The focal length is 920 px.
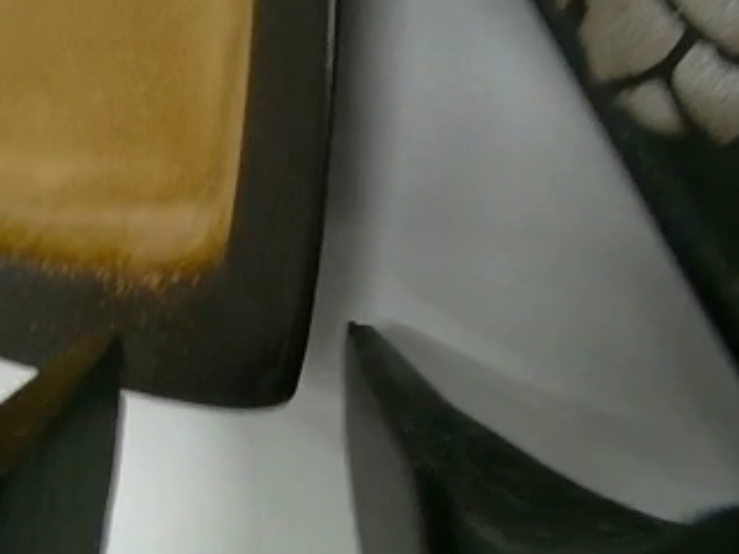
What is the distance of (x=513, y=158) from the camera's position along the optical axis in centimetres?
14.1

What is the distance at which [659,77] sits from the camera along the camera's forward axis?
10.9 cm

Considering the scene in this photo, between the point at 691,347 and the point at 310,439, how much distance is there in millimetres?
72

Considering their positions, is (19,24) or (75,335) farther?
(19,24)

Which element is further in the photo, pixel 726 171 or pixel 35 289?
pixel 35 289

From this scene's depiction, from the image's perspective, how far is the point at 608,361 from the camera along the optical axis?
0.443 ft

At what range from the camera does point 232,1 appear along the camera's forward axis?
0.161 m

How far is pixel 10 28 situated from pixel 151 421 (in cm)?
9.9

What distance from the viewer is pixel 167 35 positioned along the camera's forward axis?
0.173m

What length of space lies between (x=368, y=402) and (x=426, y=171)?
0.051 metres

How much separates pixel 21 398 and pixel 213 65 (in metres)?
0.081

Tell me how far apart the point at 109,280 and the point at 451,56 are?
81mm

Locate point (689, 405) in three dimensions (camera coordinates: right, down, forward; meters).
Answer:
(0.043, 0.017, 0.129)

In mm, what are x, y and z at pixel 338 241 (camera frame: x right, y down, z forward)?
(-6, -6, 162)

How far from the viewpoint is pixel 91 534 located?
0.113 metres

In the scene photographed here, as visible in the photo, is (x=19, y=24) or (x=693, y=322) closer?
(x=693, y=322)

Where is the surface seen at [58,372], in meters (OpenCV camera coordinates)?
(-0.041, 0.013, 0.119)

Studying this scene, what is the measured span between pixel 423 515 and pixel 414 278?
0.078m

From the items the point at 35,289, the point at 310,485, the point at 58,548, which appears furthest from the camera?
the point at 35,289

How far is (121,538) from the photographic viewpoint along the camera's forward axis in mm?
209

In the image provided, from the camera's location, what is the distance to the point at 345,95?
15.9 centimetres

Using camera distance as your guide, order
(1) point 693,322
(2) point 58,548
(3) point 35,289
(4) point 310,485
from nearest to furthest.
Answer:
1. (2) point 58,548
2. (1) point 693,322
3. (4) point 310,485
4. (3) point 35,289

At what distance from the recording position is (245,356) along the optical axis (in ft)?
0.503
